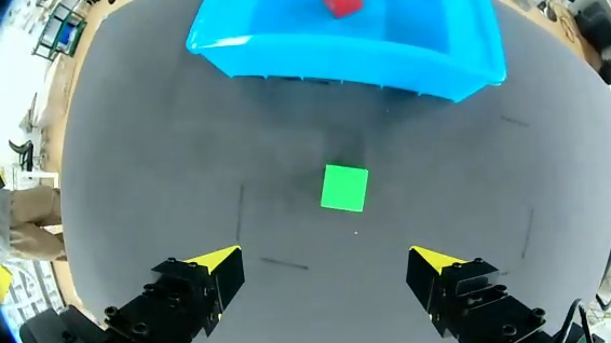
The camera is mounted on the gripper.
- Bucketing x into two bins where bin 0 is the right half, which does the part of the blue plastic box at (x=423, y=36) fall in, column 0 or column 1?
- Column 0.
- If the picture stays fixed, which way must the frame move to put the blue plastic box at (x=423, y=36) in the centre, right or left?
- Right.
